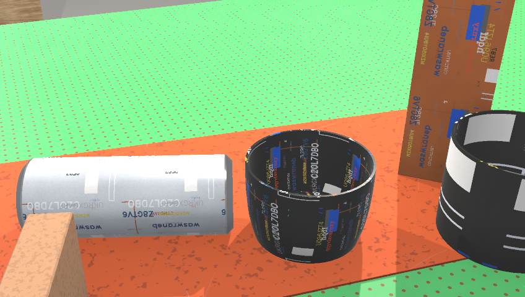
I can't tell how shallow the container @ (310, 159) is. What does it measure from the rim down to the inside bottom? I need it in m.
~0.05 metres.
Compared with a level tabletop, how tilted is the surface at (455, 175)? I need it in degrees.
~90°.
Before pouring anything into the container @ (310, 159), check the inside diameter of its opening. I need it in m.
~0.08 metres.
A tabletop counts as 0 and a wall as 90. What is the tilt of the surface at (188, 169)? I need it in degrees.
~18°.
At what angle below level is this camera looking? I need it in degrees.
~30°.
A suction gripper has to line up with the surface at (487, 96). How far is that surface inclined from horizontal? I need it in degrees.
~90°.
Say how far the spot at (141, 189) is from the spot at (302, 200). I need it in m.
~0.10 metres.
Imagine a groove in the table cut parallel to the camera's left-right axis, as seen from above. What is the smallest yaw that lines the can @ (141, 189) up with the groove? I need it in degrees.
~3°.
